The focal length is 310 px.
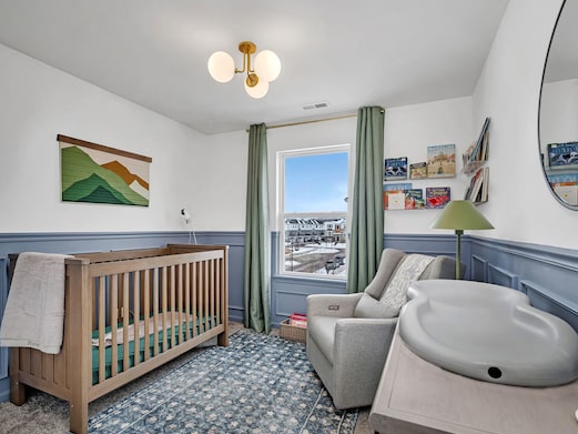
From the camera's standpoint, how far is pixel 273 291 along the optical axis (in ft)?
11.3

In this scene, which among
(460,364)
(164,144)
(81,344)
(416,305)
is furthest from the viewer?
(164,144)

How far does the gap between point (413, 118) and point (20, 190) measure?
3.16 metres

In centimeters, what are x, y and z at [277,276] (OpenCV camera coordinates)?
(-12, 67, 344)

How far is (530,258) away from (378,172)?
1768 millimetres

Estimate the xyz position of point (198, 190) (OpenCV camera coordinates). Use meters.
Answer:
(-1.08, -0.31, 3.77)

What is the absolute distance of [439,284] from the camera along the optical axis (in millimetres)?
1238

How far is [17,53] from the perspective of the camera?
7.03 feet

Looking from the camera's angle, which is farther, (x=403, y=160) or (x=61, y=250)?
(x=403, y=160)

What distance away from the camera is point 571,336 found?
29.0 inches

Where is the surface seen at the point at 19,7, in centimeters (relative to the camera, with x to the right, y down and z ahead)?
(-143, -111, 171)

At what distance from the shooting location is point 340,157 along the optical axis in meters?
3.25

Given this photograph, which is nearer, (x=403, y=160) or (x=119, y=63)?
(x=119, y=63)

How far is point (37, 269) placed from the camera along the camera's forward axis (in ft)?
5.83

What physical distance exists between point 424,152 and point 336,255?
1.30m

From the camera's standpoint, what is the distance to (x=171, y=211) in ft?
11.3

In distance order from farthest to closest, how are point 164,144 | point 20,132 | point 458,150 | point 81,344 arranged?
point 164,144
point 458,150
point 20,132
point 81,344

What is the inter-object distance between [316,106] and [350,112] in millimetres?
371

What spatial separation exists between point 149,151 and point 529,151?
3.04 meters

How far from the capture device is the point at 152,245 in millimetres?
3193

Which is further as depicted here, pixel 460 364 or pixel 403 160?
pixel 403 160

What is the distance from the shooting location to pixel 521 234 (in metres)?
1.41

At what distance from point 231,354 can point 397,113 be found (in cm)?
265
